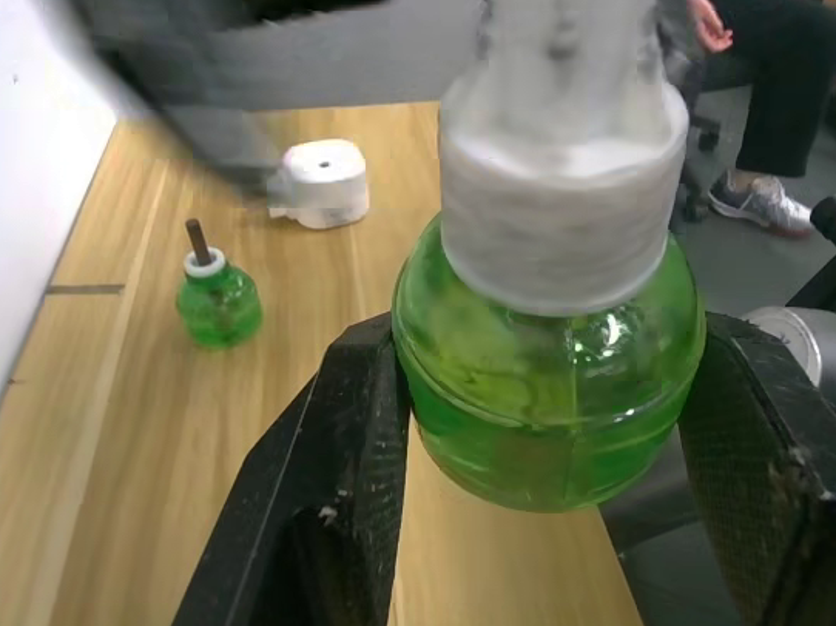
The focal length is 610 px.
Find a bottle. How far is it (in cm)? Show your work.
Pixel: (219, 309)
Edges: (180, 316), (232, 267)
Span in pixels = sqrt((232 - 180)^2 + (316 - 267)^2) = 71 px
Physical span ≈ 3.7 cm
Distance from the camera = focal length * physical span / span in pixels = 610 * 3.7 / 71 = 31.8 cm
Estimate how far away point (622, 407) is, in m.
0.070
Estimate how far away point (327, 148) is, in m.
0.419
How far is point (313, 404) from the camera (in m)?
0.067
